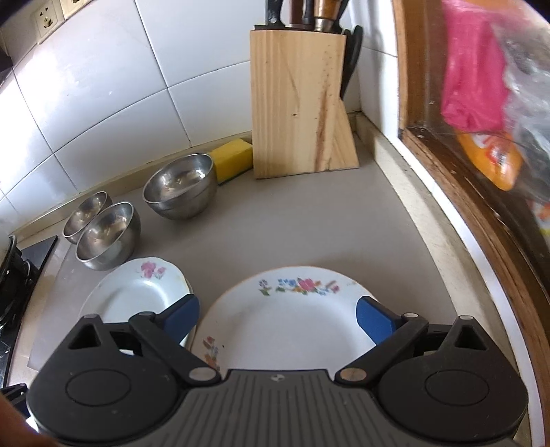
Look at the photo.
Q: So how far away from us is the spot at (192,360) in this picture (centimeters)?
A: 6.2
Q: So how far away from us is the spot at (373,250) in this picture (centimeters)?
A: 24.9
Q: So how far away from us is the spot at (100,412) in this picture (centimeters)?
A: 3.5
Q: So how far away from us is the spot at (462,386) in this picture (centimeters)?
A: 4.3
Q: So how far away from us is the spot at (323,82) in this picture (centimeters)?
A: 25.6
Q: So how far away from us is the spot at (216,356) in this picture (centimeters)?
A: 20.6
